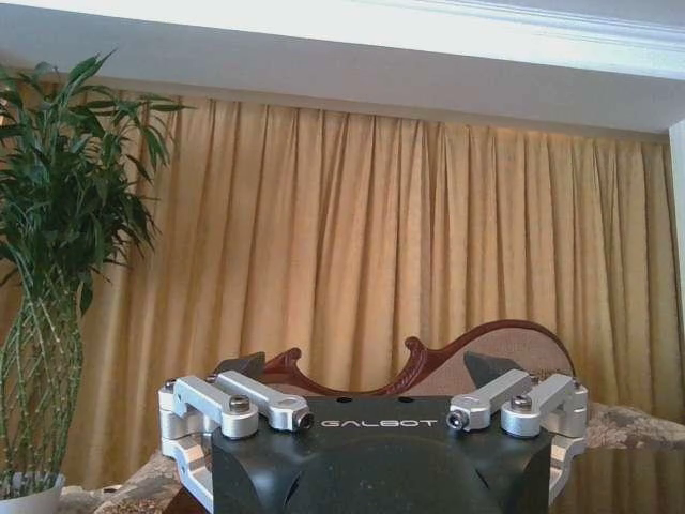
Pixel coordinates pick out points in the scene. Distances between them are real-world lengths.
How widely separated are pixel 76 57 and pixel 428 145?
2010 mm

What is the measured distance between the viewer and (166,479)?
107.1 cm

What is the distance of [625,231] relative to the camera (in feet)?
9.199

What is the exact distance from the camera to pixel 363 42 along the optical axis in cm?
187.7

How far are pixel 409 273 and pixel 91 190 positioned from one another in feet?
5.558

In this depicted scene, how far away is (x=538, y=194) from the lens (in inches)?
108.65

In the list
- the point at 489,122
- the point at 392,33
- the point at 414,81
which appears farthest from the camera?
the point at 489,122

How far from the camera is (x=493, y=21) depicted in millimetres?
1937

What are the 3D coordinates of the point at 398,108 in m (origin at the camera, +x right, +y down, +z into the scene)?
(0.336, -0.963, 2.624)

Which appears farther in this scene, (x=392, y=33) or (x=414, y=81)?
(x=414, y=81)

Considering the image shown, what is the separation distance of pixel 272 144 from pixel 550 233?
186.6cm

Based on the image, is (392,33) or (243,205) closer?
(392,33)

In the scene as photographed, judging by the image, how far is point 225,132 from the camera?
8.455 ft

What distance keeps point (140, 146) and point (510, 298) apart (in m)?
2.439

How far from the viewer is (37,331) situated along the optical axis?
165.6cm

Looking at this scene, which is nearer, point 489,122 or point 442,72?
point 442,72

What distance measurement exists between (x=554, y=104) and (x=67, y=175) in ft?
7.897

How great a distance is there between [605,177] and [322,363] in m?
2.256

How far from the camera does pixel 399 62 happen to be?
200.7 cm

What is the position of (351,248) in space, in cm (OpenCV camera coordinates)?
(4.1, -8.6, 256.5)

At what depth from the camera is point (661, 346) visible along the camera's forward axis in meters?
2.694

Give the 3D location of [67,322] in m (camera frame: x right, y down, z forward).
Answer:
(-1.156, 0.249, 1.745)

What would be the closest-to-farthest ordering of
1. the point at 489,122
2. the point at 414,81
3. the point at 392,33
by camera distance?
the point at 392,33
the point at 414,81
the point at 489,122
